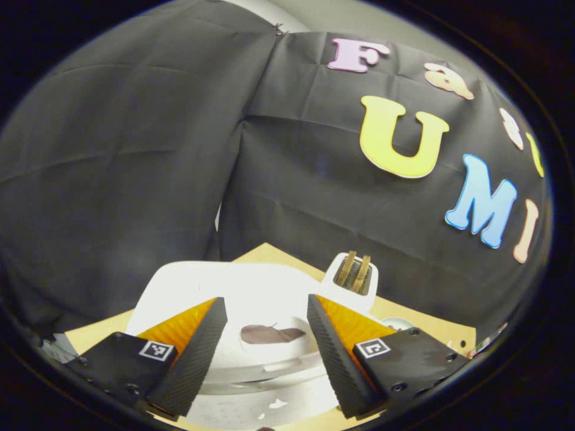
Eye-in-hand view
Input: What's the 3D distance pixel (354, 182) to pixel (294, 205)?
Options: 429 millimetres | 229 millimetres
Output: 229 millimetres
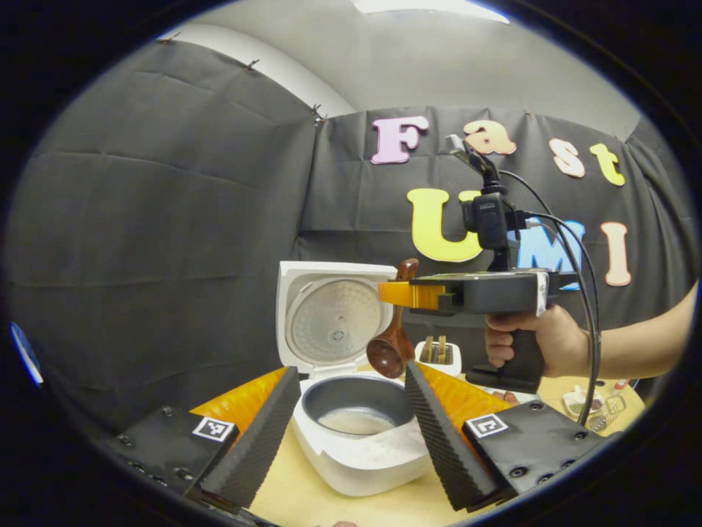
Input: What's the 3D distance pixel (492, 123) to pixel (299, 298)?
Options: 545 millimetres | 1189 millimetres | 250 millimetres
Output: 1189 millimetres
